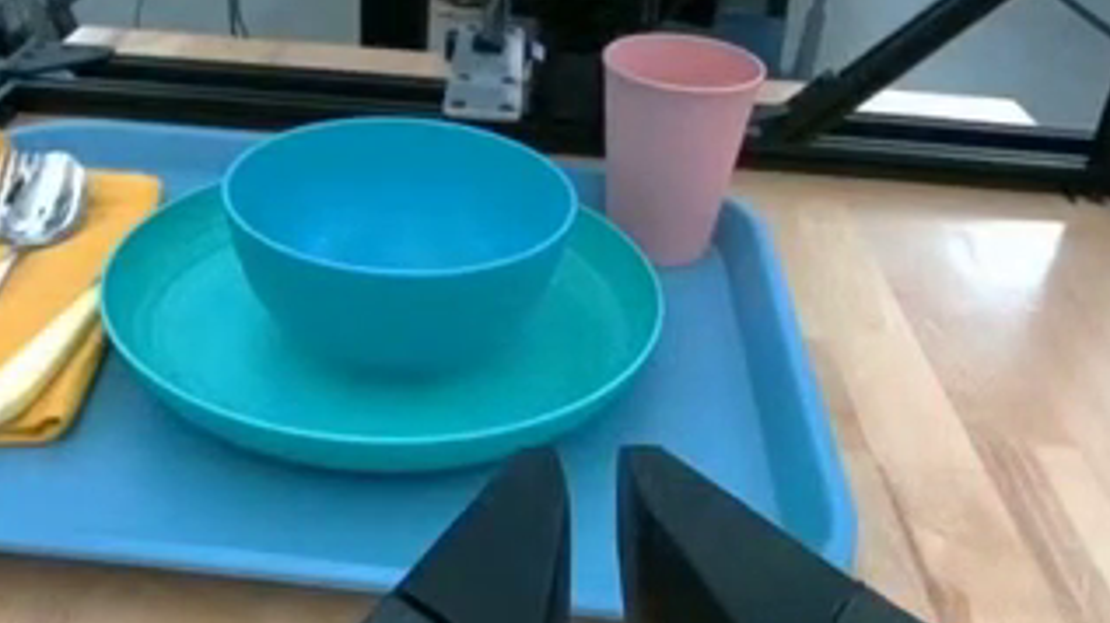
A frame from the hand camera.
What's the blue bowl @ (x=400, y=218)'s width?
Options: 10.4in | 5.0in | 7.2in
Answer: 5.0in
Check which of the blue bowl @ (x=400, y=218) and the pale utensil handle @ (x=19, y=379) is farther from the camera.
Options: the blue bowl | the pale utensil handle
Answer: the blue bowl
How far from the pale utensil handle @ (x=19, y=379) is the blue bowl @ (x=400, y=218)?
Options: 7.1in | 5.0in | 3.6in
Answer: 7.1in
